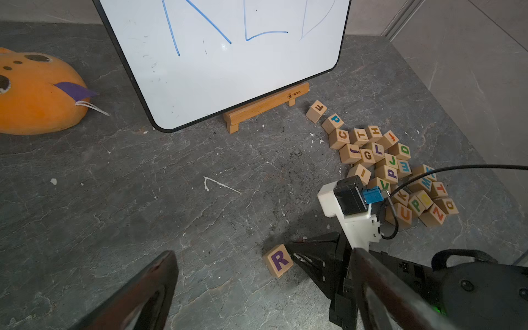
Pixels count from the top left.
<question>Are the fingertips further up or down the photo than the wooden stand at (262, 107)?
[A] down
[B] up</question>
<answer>A</answer>
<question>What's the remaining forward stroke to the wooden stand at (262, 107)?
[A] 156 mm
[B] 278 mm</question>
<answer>B</answer>
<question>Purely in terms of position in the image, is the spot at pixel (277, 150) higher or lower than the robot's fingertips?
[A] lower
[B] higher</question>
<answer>B</answer>
